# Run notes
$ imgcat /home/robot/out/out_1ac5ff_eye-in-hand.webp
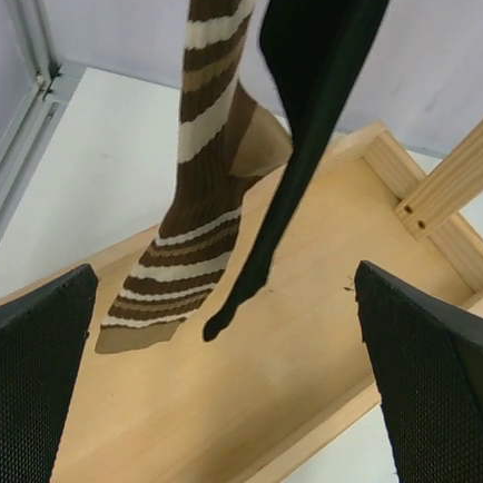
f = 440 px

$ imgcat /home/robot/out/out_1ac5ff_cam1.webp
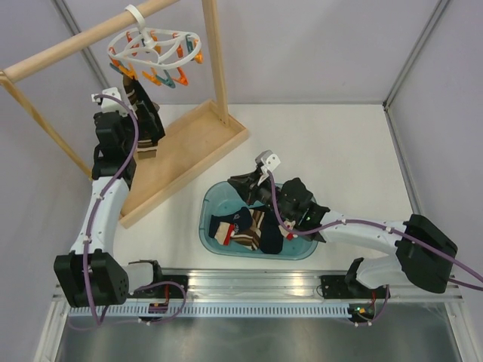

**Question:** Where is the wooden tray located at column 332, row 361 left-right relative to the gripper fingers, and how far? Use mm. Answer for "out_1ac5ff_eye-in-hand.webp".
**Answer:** Approximately 105 mm to the right.

